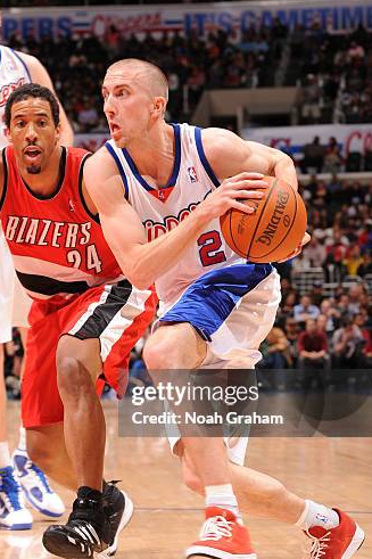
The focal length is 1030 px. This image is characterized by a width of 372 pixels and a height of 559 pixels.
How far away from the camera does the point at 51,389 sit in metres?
4.40

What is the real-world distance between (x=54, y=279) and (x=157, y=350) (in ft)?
3.40

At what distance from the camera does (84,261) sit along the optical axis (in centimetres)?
442

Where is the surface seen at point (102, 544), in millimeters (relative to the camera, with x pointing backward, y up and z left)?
(-3901, -1006, 315)

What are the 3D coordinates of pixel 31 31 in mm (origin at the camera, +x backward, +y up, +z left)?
(-22637, 5448, 3399)

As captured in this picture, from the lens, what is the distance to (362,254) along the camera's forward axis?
53.3 feet

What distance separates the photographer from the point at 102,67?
2322 cm

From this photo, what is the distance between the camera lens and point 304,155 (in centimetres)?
1936

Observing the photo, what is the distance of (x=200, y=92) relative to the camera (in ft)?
74.2

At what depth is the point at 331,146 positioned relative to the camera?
19369 millimetres

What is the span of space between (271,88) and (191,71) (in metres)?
1.84

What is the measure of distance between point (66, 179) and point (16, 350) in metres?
8.83

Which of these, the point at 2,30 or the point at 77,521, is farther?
the point at 2,30

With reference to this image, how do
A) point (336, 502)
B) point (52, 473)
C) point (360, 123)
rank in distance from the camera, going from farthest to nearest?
1. point (360, 123)
2. point (336, 502)
3. point (52, 473)

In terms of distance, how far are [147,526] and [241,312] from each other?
1.87 m

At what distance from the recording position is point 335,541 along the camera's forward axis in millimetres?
4044

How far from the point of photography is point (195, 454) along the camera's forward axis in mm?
3555

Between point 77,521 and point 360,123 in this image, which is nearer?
point 77,521

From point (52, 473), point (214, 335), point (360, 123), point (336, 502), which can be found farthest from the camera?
point (360, 123)

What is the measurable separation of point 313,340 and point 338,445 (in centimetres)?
316

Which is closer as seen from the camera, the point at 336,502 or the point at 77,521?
the point at 77,521

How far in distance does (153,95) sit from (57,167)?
0.69 m

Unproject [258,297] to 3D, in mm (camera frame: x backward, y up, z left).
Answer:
(-4066, -72, -287)
